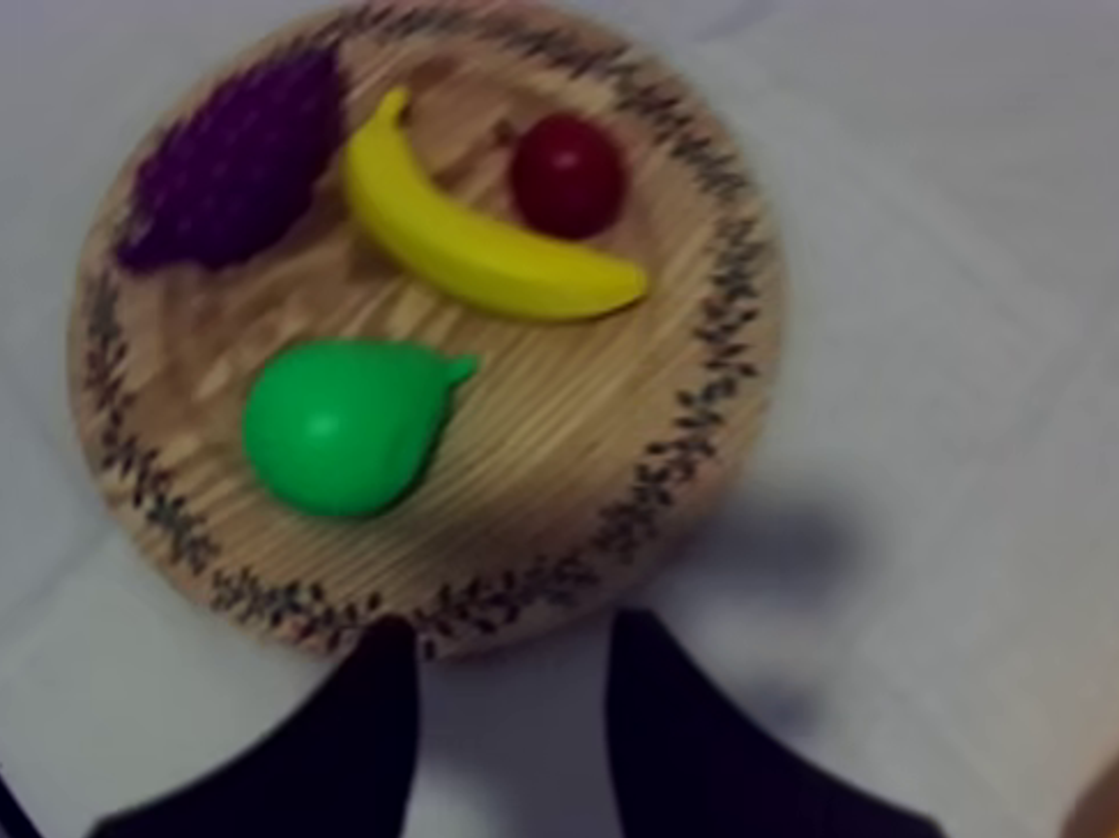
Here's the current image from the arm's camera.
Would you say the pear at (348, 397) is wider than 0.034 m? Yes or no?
Yes.
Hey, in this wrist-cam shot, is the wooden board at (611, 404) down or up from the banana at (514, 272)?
Down.
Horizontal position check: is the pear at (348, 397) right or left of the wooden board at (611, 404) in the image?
Left.
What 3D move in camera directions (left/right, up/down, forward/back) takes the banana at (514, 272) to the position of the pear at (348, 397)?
Left by 0.054 m, down by 0.046 m, back by 0.029 m.
